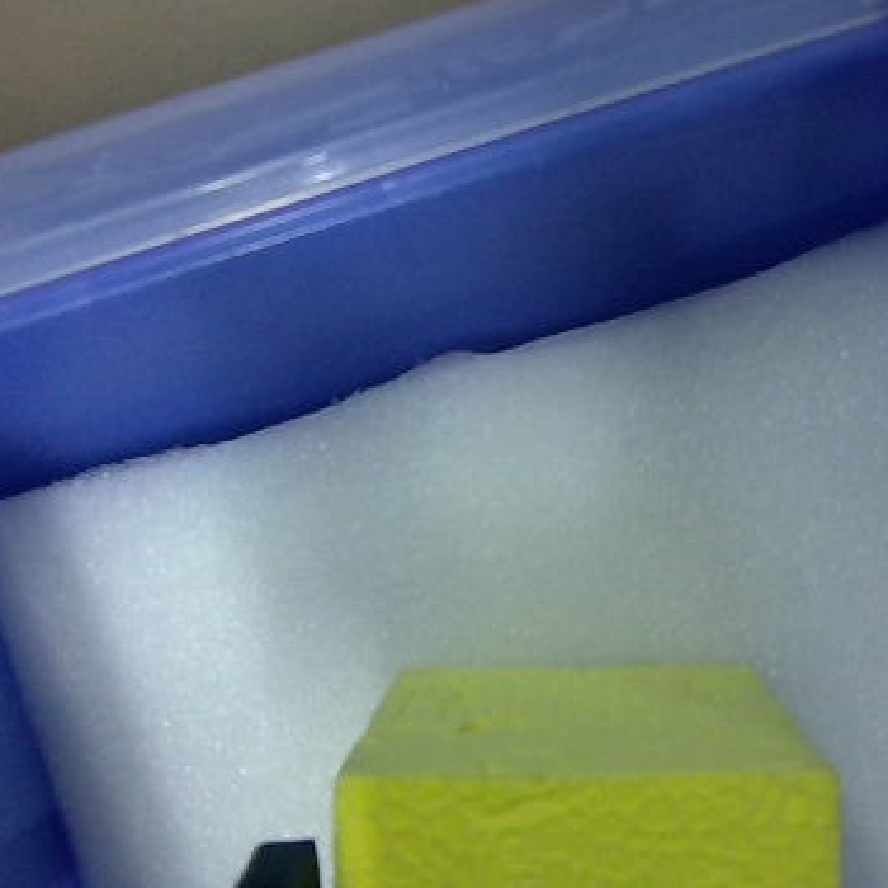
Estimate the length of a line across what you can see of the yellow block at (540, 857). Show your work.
Physical span ≈ 5.7 cm
Opposite edges: (336, 857), (838, 857)
Span in pixels = 838 - 336 = 502 px
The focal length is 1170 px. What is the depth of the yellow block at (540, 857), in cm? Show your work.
Distance from the camera = focal length * physical span / span in pixels = 1170 * 5.7 / 502 = 13.3 cm
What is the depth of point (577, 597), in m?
0.197
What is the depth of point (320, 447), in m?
0.196
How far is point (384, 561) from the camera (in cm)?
19.6
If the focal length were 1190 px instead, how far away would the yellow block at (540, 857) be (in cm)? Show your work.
Distance from the camera = focal length * physical span / span in pixels = 1190 * 5.7 / 502 = 13.5 cm
